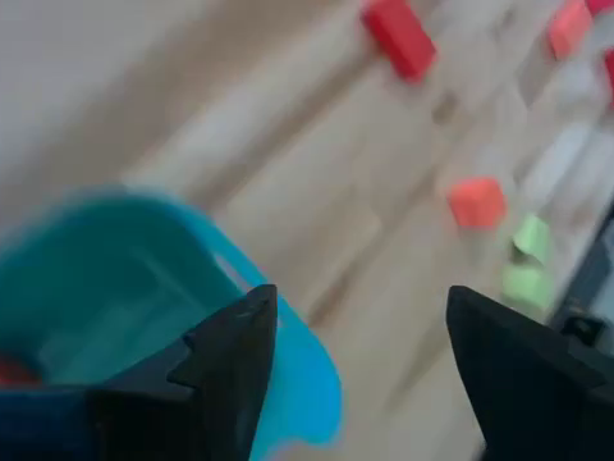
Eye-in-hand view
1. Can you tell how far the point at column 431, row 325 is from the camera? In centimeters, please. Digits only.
32.5
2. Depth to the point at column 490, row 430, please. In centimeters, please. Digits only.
8.2
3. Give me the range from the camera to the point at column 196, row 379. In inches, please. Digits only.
2.4
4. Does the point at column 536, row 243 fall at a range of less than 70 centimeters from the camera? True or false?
true
